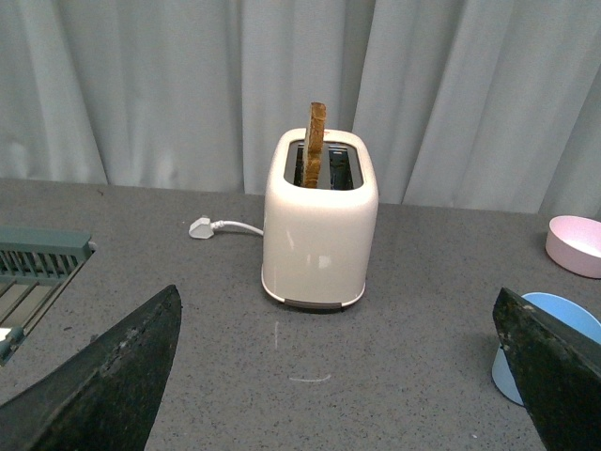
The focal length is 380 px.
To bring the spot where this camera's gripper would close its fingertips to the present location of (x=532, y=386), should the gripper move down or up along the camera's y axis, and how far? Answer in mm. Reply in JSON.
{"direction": "down", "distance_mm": 17}

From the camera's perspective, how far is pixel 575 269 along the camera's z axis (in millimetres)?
573

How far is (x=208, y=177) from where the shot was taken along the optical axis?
0.731m

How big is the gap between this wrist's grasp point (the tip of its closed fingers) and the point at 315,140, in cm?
31.6

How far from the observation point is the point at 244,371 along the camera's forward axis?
0.405 m

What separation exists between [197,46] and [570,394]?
65.0cm

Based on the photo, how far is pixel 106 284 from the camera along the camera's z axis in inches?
19.99

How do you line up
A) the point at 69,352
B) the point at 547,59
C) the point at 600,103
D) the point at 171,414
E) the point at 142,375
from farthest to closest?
the point at 600,103
the point at 547,59
the point at 69,352
the point at 171,414
the point at 142,375

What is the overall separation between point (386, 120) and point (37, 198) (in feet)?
2.132

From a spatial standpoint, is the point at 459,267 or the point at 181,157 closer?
the point at 459,267

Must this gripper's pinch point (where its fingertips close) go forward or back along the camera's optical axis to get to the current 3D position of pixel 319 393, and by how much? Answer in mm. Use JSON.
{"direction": "forward", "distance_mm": 286}

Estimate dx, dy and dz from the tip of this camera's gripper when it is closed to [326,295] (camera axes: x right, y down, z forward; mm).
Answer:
(22, 61, 359)

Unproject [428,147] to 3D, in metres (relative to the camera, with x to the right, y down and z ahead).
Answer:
(0.225, -0.147, 0.653)

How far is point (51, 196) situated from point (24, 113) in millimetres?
157

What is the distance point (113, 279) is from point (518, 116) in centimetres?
68.5

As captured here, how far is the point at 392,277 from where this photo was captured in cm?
54.9

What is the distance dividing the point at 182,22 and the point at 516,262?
0.646 meters

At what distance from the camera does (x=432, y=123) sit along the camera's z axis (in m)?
0.629

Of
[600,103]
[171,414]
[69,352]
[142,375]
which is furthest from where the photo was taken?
[600,103]

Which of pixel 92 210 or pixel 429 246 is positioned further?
pixel 92 210

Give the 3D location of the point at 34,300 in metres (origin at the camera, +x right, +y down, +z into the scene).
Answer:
(-0.382, 0.099, 0.533)

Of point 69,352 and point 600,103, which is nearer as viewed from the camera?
point 69,352

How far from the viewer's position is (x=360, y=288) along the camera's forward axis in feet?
1.576

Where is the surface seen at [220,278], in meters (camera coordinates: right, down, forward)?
(-0.112, 0.067, 0.527)

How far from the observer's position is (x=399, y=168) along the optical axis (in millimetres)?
700

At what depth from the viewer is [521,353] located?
0.288 ft

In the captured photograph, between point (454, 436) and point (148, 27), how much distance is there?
2.257 feet
